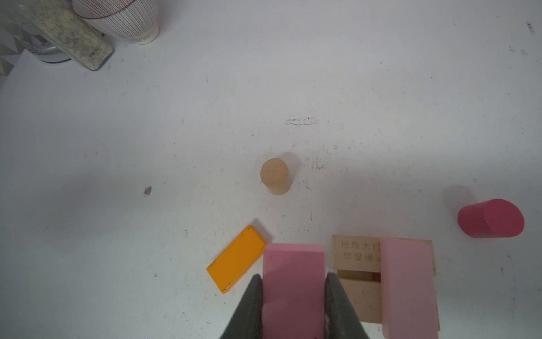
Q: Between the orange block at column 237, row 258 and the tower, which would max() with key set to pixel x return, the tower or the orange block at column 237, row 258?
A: the tower
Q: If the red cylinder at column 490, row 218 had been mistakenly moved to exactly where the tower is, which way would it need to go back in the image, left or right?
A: right
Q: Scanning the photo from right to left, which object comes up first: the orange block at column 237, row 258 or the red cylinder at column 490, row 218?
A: the red cylinder
